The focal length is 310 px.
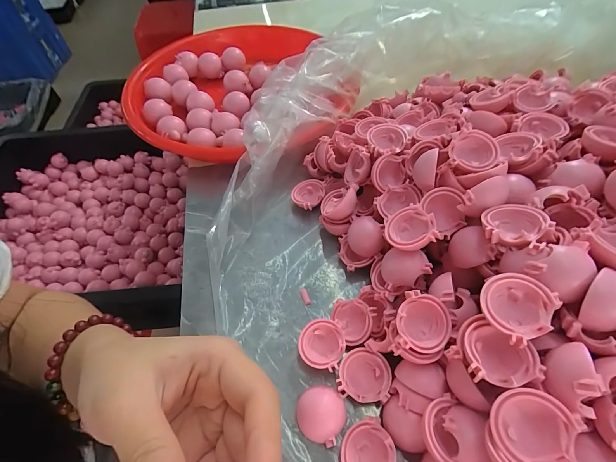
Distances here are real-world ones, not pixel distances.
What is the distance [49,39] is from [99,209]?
1668 millimetres

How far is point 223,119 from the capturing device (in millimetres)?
305

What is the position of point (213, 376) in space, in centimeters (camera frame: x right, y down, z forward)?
(-4.5, 6.8, 14.7)

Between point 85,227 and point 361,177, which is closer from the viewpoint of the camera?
point 361,177

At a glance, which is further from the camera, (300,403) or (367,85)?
(367,85)

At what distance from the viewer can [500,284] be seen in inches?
5.86

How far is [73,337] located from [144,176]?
0.494m

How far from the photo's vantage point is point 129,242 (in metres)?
0.553

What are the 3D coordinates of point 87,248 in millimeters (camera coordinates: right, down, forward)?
(-386, 31, 543)

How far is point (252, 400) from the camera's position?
12.6 centimetres

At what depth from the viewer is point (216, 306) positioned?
0.225m

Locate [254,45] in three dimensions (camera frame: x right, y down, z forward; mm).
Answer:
(-76, -266, 445)

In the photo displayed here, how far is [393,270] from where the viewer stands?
0.625 feet

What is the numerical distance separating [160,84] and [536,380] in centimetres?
41.3

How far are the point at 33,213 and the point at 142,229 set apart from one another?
0.204 meters

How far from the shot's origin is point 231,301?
226 millimetres

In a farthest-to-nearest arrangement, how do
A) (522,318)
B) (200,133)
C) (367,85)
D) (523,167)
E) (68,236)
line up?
(68,236), (367,85), (200,133), (523,167), (522,318)

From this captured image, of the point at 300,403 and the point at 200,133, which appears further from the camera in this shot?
the point at 200,133

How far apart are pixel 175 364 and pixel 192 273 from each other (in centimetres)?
10.0

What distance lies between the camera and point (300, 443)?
175mm

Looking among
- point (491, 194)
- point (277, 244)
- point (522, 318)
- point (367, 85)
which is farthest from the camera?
point (367, 85)

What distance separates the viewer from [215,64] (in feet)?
1.266

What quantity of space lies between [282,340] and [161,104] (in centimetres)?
27.2
